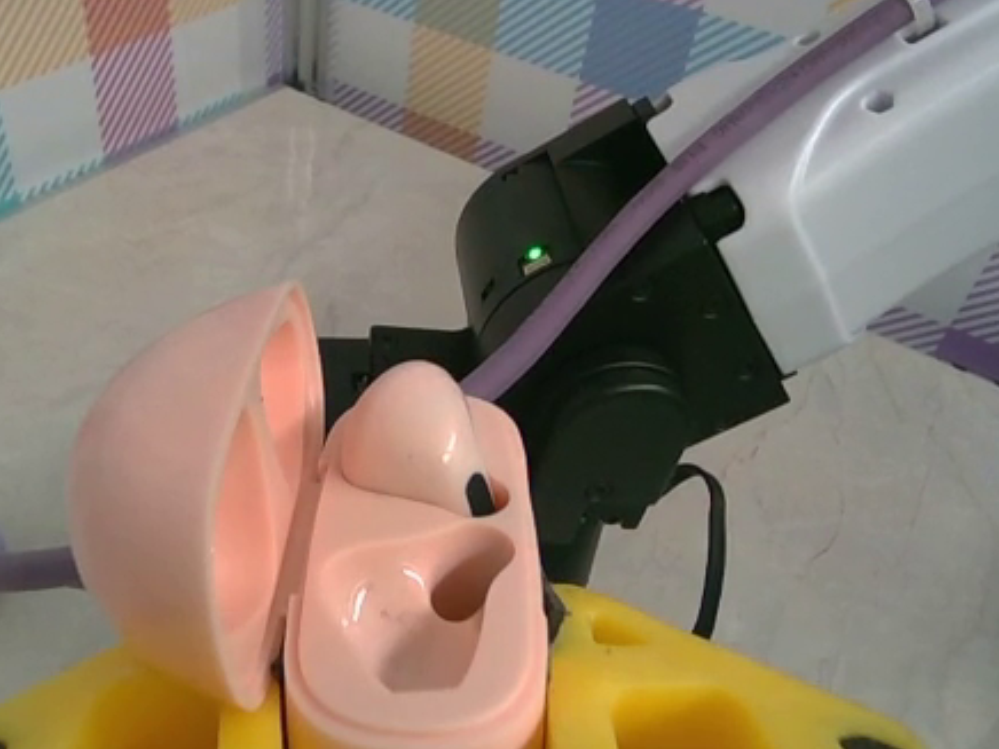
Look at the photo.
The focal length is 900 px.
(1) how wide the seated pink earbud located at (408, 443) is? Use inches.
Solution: 0.5in
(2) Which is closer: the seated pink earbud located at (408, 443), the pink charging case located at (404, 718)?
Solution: The pink charging case
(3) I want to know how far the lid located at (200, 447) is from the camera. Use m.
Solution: 0.063m
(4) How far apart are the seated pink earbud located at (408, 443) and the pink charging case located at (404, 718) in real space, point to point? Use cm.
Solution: 2.6cm
